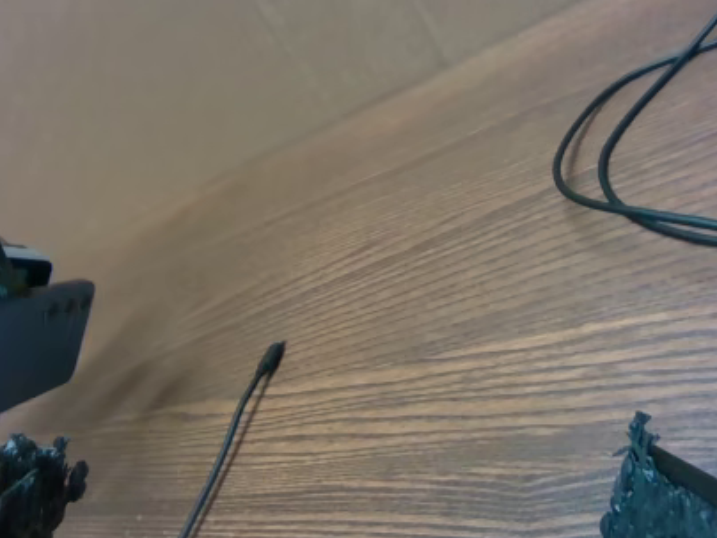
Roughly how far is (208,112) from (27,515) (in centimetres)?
66.9

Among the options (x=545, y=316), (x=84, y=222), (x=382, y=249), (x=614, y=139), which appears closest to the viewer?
(x=545, y=316)

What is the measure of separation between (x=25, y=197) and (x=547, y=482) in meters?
0.902

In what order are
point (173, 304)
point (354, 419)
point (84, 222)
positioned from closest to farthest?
point (354, 419) → point (173, 304) → point (84, 222)

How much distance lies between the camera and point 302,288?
44.6 cm

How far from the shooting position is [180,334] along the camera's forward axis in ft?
1.659

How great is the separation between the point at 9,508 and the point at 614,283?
10.63 inches

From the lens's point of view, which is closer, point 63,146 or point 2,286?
point 2,286

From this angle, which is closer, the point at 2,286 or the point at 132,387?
the point at 2,286

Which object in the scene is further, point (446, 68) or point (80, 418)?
point (446, 68)

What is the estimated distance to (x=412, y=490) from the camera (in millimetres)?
267

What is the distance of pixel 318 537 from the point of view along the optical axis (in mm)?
277

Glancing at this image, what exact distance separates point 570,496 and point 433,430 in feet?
0.243

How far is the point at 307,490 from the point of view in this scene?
30.1 centimetres

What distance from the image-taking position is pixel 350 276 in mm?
420

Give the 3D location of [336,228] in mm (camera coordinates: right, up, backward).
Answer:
(-19, 34, -483)

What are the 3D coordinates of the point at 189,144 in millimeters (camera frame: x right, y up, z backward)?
(-221, 162, -740)

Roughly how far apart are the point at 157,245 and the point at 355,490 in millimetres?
516

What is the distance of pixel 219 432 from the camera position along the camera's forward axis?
0.379 metres

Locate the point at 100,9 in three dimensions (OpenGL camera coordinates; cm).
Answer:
(-29.1, 29.2, -63.2)

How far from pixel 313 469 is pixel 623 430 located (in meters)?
0.158

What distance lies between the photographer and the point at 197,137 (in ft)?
2.387

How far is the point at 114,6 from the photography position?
626 millimetres
